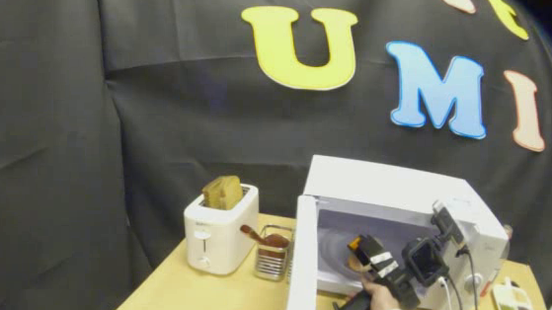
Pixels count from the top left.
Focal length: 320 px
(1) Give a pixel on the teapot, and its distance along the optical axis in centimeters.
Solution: Not visible.
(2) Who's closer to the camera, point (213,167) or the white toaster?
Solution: white toaster
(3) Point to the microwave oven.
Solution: (396,204)
